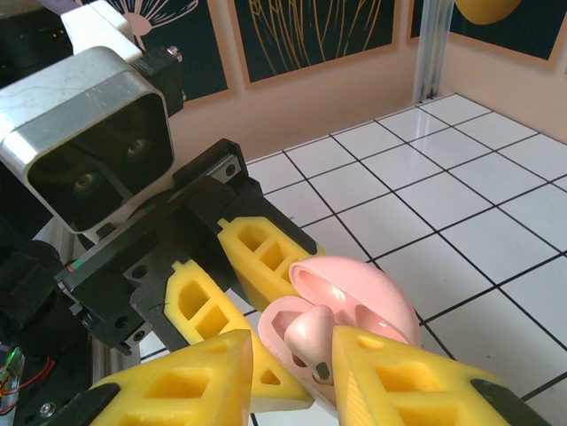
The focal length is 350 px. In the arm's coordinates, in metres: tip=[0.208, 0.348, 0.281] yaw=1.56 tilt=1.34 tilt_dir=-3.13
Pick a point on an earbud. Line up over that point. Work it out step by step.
Earbud: at (307, 337)
Going straight down, the gripper lands at: (297, 377)
Offset right in the picture ≈ 0.004 m
Offset up in the picture ≈ 0.005 m
Picture right, in the arm's axes = (cos(yaw), sin(yaw)) = (cos(1.56), sin(1.56)) = (0.011, 1.000)
Picture up, in the arm's axes = (-sin(yaw), cos(yaw)) = (-1.000, 0.011)
Move = offset right × picture right + offset up × picture up = 0.004 × (0.011, 1.000) + 0.005 × (-1.000, 0.011) = (-0.005, 0.004) m
New position = tip + move = (0.208, 0.348) + (-0.005, 0.004) = (0.203, 0.352) m
Distance to move = √((-0.005)² + 0.004²) = 0.006 m
Lined up already (within 0.02 m)? 0.006 < 0.02, so yes
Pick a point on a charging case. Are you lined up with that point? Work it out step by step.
Charging case: at (365, 299)
Going straight down, the gripper lands at: (297, 377)
Offset right in the picture ≈ 0.022 m
Offset up in the picture ≈ 0.014 m
Picture right, in the arm's axes = (cos(yaw), sin(yaw)) = (cos(1.56), sin(1.56)) = (0.011, 1.000)
Picture up, in the arm's axes = (-sin(yaw), cos(yaw)) = (-1.000, 0.011)
Move = offset right × picture right + offset up × picture up = 0.022 × (0.011, 1.000) + 0.014 × (-1.000, 0.011) = (-0.014, 0.022) m
New position = tip + move = (0.208, 0.348) + (-0.014, 0.022) = (0.194, 0.370) m
Distance to move = √((-0.014)² + 0.022²) = 0.026 m
Lined up (within 0.02 m)? 0.026 ≥ 0.02, so no
